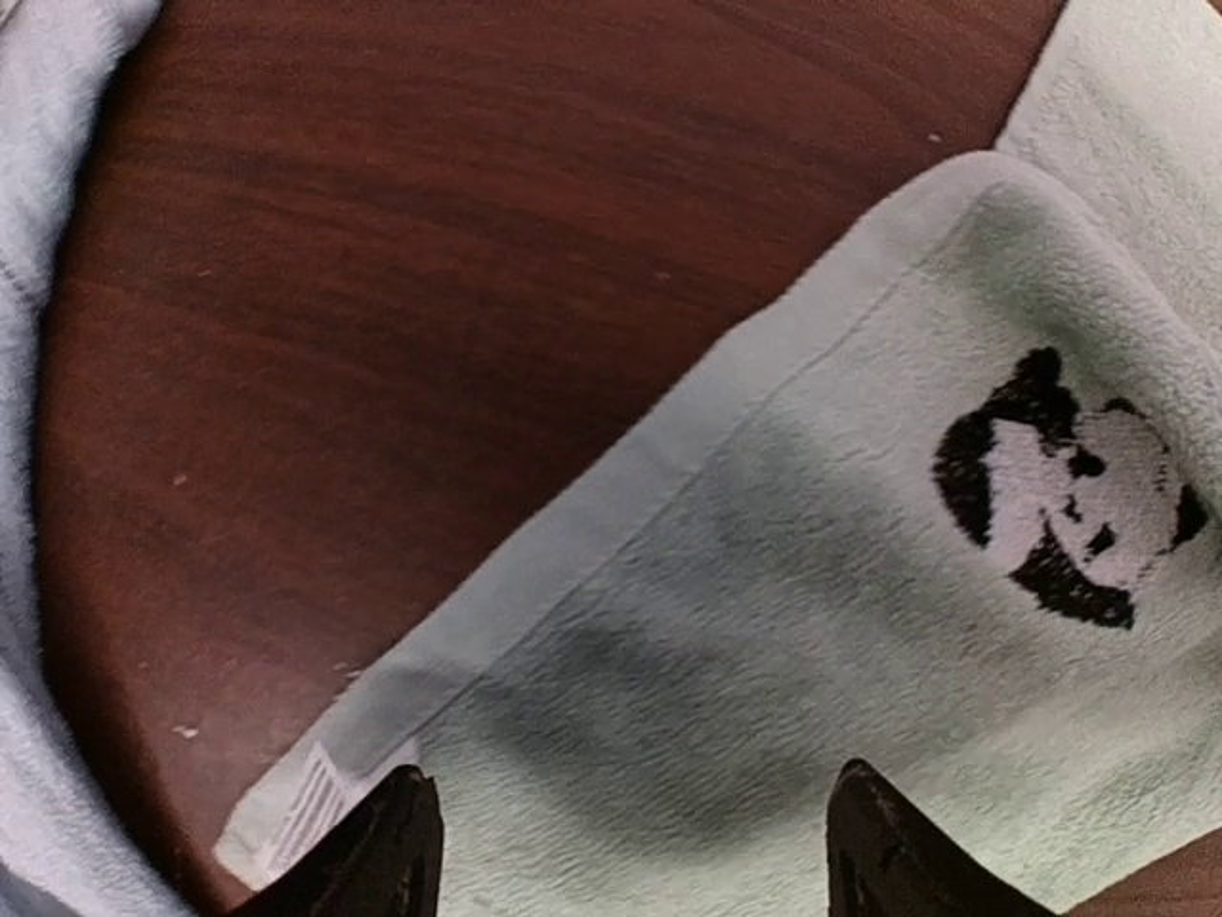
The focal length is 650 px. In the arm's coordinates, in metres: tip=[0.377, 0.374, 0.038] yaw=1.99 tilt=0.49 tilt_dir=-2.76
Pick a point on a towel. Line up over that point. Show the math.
Towel: at (909, 539)
Where the gripper would land: (628, 748)
Offset right in the image ≈ 0.056 m
Offset up in the image ≈ 0.038 m
Image right, in the arm's axes = (cos(yaw), sin(yaw)) = (cos(1.99), sin(1.99)) = (-0.407, 0.913)
Image up, in the arm's axes = (-sin(yaw), cos(yaw)) = (-0.913, -0.407)
Move = offset right * image right + offset up * image up = 0.056 * (-0.407, 0.913) + 0.038 * (-0.913, -0.407) = (-0.057, 0.036) m
Target = tip + move = (0.377, 0.374) + (-0.057, 0.036) = (0.320, 0.410) m
Length of the move = sqrt((-0.057)^2 + 0.036^2) = 0.067 m
Already lined up (within 0.02 m)? 0.067 >= 0.02, so no
